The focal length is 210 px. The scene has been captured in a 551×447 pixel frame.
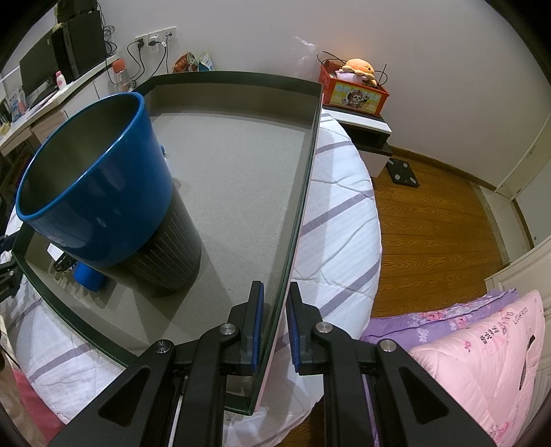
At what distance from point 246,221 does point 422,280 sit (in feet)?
3.718

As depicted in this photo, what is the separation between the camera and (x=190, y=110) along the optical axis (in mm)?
242

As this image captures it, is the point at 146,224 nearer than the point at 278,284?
Yes

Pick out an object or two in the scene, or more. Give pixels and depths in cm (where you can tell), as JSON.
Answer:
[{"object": "pink quilt", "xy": [482, 371]}, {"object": "red toy crate", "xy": [355, 93], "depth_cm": 80.1}, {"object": "cup", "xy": [103, 193], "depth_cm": 4.7}, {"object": "white nightstand", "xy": [368, 134], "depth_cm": 89.2}]

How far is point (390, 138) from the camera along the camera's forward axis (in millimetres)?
1252

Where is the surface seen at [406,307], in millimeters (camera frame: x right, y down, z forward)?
(651, 352, 834)

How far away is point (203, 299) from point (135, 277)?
5.9 centimetres

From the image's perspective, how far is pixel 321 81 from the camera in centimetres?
87.2

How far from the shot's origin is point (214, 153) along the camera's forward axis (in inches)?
7.97

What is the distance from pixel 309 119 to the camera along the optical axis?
23.3 cm

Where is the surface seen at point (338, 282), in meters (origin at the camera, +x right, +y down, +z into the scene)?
(0.050, 0.035, 0.150)

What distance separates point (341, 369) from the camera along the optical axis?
0.055m

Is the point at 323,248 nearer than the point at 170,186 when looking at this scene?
No

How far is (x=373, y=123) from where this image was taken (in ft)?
2.792

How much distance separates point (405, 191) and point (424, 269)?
21.72 inches

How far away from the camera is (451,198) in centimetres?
125.9

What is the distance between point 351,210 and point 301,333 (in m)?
0.137

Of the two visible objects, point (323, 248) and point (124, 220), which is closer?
point (124, 220)
